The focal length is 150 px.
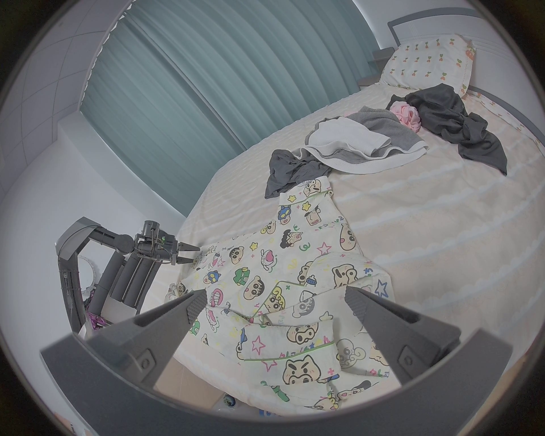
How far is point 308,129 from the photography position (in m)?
0.748

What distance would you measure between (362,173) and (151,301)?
3.319 feet

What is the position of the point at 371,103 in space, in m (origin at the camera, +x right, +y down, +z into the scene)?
(0.505, -0.586, 0.536)

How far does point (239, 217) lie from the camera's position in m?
0.529

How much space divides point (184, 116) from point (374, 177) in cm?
177.7

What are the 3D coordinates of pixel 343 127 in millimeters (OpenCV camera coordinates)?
(200, -257, 349)

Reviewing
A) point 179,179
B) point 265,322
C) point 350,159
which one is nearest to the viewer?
point 265,322

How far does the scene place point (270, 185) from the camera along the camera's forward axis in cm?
48.3

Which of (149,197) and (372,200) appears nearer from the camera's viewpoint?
(372,200)

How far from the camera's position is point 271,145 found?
0.928 meters

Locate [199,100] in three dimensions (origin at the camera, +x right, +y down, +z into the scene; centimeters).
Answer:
(-72.0, -115.7, 110.9)

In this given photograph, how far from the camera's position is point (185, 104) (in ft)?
3.687

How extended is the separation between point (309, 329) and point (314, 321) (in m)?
0.023

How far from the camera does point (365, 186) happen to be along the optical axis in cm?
29.1

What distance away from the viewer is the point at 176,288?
0.421 m

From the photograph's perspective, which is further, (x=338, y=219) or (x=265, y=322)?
(x=338, y=219)

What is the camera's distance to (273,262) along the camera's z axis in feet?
1.026

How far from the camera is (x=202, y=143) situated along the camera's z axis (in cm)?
144.6

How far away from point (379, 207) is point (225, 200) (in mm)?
673

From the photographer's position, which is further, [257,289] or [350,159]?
[350,159]

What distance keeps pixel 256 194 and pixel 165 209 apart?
2.229m

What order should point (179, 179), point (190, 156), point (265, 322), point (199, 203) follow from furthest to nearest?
point (179, 179)
point (190, 156)
point (199, 203)
point (265, 322)

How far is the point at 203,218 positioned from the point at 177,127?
131.7 cm
